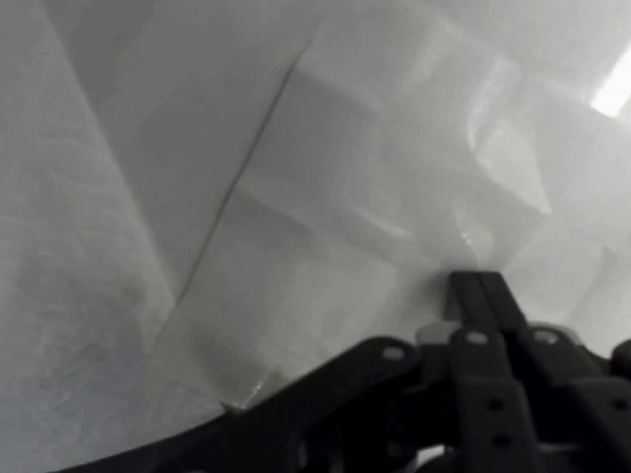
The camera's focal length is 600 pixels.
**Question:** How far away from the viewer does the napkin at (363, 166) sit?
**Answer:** I'd say 0.160 m.

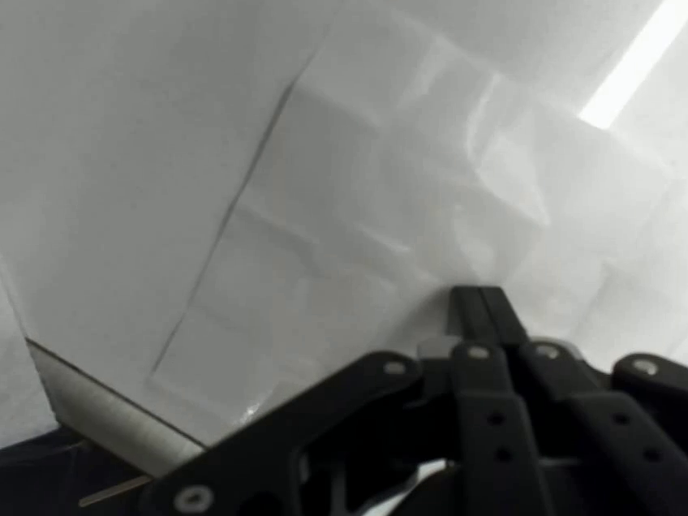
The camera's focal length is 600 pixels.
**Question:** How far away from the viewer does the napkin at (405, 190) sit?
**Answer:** I'd say 0.164 m.

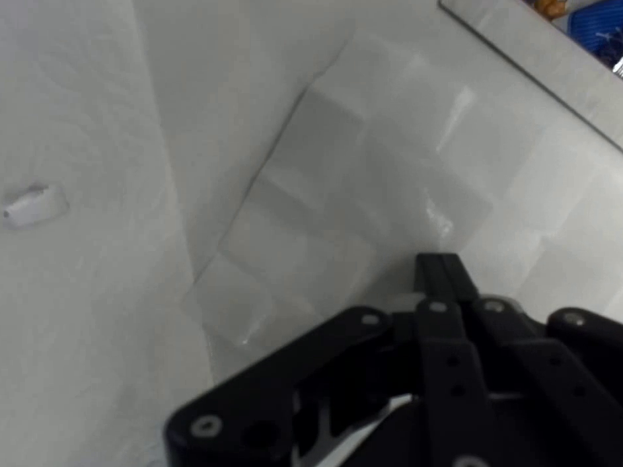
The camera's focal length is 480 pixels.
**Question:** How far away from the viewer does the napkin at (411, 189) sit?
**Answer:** I'd say 0.170 m.

